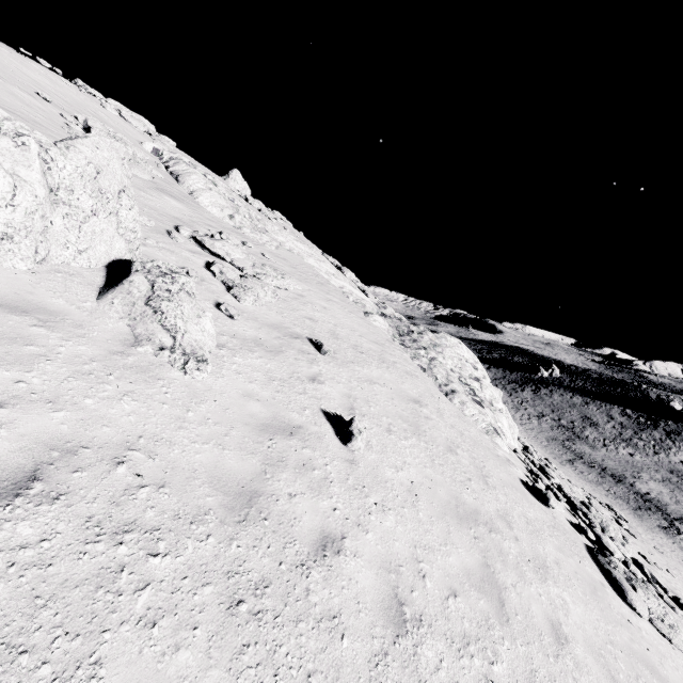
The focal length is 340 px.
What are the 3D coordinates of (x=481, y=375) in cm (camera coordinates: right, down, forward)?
(779, 187, 1895)

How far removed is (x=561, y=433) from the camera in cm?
5059

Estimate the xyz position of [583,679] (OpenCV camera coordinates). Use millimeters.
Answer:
(3442, 4810, 4863)

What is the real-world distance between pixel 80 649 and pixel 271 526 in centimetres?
199

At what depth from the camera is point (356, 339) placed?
13.0 metres

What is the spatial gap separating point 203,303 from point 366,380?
16.1 feet

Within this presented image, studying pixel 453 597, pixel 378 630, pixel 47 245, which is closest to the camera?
pixel 378 630

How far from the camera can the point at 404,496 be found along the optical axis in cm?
624

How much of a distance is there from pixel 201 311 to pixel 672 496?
2126 inches

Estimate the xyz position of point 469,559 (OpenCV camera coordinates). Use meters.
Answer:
(2.14, 3.66, 5.73)

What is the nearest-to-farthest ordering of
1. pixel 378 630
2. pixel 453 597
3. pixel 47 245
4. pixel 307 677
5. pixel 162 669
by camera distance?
pixel 162 669, pixel 307 677, pixel 378 630, pixel 453 597, pixel 47 245

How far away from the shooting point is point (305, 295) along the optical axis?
46.7 ft

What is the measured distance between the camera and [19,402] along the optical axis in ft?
12.3

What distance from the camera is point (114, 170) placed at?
24.0 ft

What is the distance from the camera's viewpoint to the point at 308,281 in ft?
55.4

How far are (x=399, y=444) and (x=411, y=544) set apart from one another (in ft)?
8.86

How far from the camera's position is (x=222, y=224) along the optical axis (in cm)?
1614

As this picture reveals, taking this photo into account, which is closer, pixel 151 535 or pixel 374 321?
pixel 151 535

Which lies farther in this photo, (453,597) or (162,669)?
(453,597)

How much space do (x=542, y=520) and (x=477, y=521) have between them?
3954 millimetres

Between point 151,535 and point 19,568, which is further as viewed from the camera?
point 151,535

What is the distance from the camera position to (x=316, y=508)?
480 centimetres

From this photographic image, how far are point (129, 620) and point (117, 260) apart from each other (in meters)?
6.96
